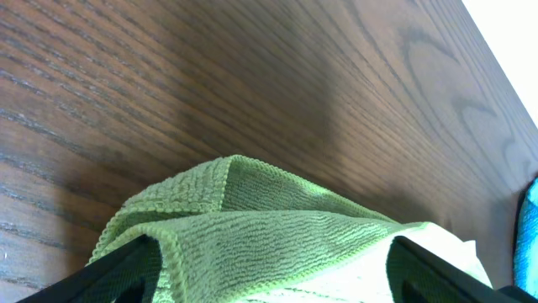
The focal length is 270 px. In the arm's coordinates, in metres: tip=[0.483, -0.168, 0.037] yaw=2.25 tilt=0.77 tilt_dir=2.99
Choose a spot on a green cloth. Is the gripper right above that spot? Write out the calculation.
Green cloth: pixel (264, 238)
Spot straight below the gripper: (248, 239)
Gap right in the picture: about 0.008 m
Gap up in the picture: about -0.001 m
Picture right, in the arm's axes = (cos(yaw), sin(yaw)) = (cos(2.25), sin(2.25)) = (-0.628, 0.778)
Picture up, in the arm's axes = (-sin(yaw), cos(yaw)) = (-0.778, -0.628)
Move = gap right * picture right + gap up * picture up = 0.008 * (-0.628, 0.778) + (-0.001) * (-0.778, -0.628) = (-0.004, 0.007) m
Target = tip + move = (0.483, -0.168) + (-0.004, 0.007) = (0.479, -0.161) m
Distance to move = sqrt((-0.004)^2 + 0.007^2) = 0.008 m
Lined up (within 0.02 m)? 0.008 < 0.02, so yes
